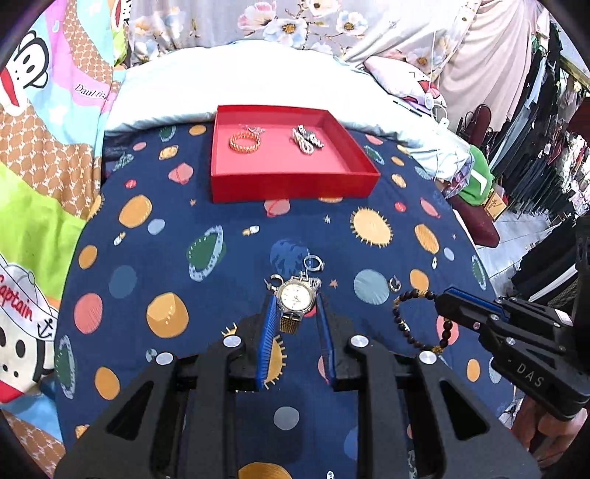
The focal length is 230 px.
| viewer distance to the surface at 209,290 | 8.6 inches |
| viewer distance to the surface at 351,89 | 27.2 inches |
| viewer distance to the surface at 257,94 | 18.3 inches |
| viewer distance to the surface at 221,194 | 10.9 inches |
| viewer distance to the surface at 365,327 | 9.0 inches |
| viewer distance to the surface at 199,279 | 8.8 inches |
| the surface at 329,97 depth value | 21.9 inches |
